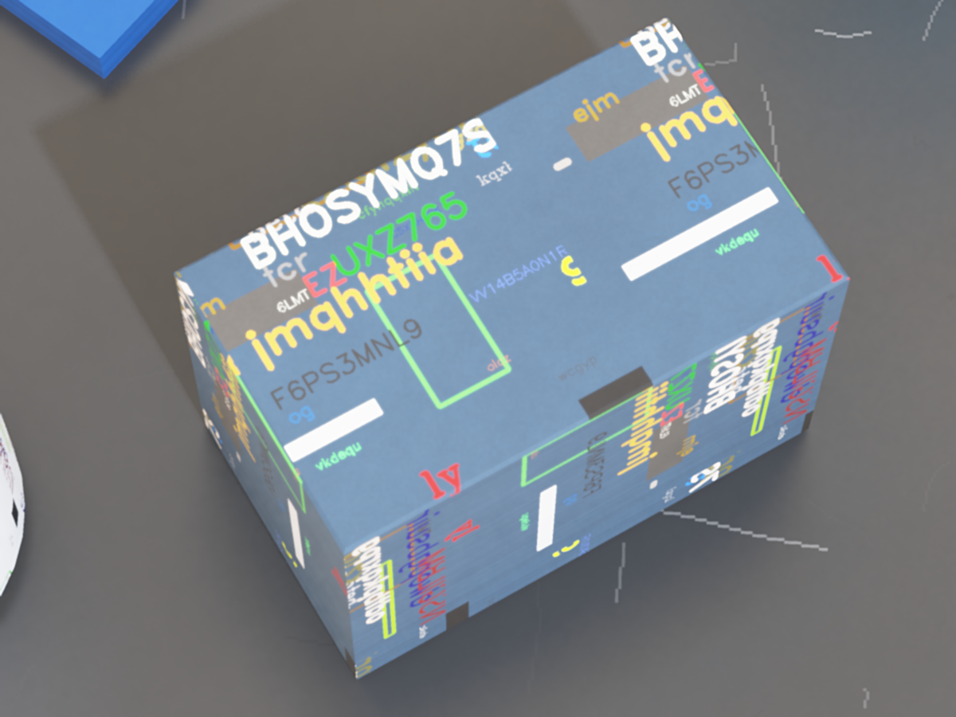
How much distance separates the camera from the box near (511, 342)?
A. 107 cm B. 58 cm
Answer:
B
How much distance separates the camera from the spot at (733, 451)?
A. 287 cm B. 65 cm C. 31 cm D. 136 cm
Answer:
B
How much distance separates the camera from the spot at (822, 317)?
A. 108 cm B. 60 cm C. 193 cm D. 34 cm
Answer:
B
